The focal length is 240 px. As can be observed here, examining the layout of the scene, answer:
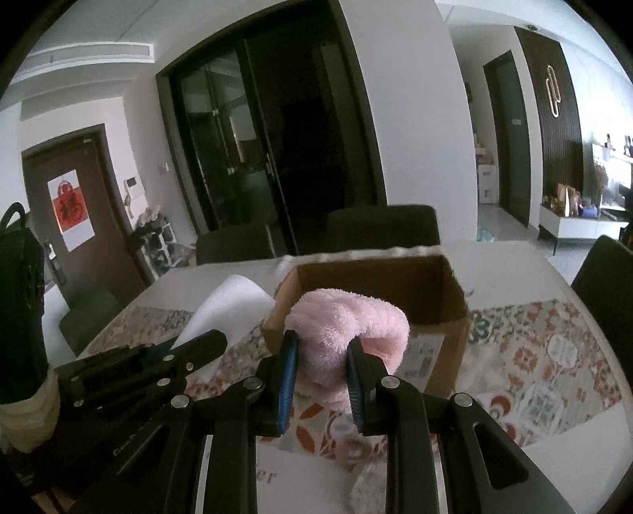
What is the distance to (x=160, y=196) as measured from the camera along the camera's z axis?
1813mm

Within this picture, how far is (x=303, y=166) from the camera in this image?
5.208 ft

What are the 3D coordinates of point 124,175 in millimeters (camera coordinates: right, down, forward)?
(-1832, -907, 1590)

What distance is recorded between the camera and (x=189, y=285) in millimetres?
797

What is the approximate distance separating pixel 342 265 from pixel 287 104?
5.031ft

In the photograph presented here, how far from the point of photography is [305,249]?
1923 millimetres

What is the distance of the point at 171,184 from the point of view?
68.09 inches

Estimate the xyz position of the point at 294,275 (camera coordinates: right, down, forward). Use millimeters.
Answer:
(-40, 5, 376)

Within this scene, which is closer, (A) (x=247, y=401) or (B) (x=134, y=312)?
(A) (x=247, y=401)

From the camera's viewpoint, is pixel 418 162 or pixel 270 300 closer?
pixel 270 300

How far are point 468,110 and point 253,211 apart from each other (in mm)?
1685

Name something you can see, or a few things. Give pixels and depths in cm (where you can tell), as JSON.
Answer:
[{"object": "pink fluffy sock", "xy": [352, 328], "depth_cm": 10.7}, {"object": "cardboard box", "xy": [443, 316], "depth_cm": 32.5}, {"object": "red paper sign", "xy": [73, 212]}]

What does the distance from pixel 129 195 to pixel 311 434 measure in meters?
2.451

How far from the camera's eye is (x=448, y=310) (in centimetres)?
29.4

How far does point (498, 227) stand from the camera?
7.343ft

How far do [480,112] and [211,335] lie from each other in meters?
4.104

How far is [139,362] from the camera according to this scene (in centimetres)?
11.4

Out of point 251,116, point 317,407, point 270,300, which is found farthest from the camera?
point 251,116
